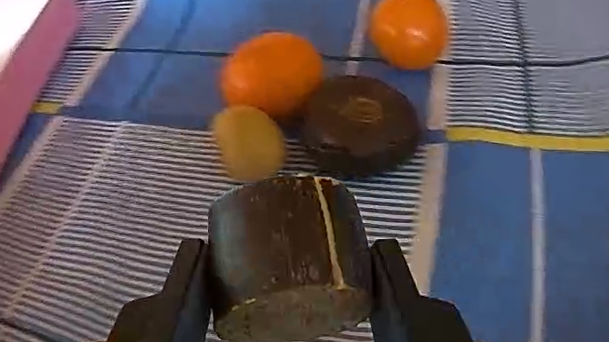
Q: If the dark round fruit at [360, 123] gets picked up only if it is not farther from the camera than the larger dark brown cylinder at [287, 258], does the dark round fruit at [360, 123] get picked up?
A: no
Q: If you nudge a selection box from the kiwi at [249, 143] to the dark round fruit at [360, 123] on this image using arrow keys, do you press right or left?
A: right
Q: Which wording, farther from or closer to, turns 'the dark round fruit at [360, 123] is ___ the lens than the larger dark brown cylinder at [287, 258]' into an incorrect statement?
A: closer to
Q: Suppose a haze effect is added that grows stronger toward the top of the picture; which of the dark round fruit at [360, 123] or the larger dark brown cylinder at [287, 258] looks hazier?
A: the dark round fruit
